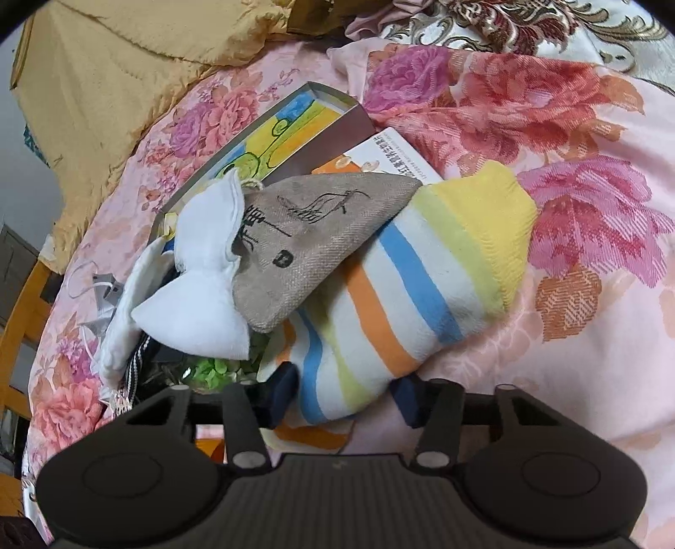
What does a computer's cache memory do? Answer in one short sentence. It keeps recently or often used data close at hand so the processor can get it faster.
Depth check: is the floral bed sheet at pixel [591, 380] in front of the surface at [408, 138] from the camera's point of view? Yes
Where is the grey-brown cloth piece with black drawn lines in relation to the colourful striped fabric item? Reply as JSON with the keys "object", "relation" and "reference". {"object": "grey-brown cloth piece", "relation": "next to", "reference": "striped fabric item"}
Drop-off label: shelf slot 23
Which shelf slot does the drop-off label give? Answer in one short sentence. The label gives shelf slot 23.
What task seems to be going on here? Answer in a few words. Picking up items from a bed
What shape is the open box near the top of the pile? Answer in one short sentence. The open box is rectangular.
